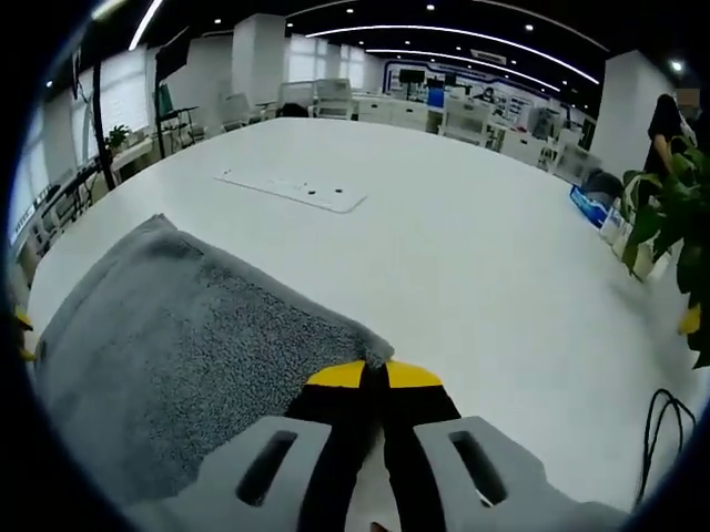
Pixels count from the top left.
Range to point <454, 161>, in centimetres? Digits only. 45.1
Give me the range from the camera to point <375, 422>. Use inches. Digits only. 3.7
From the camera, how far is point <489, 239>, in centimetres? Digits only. 23.4
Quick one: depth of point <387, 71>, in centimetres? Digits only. 496.3
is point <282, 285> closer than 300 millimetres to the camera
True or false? True
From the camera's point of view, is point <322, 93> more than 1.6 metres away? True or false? True
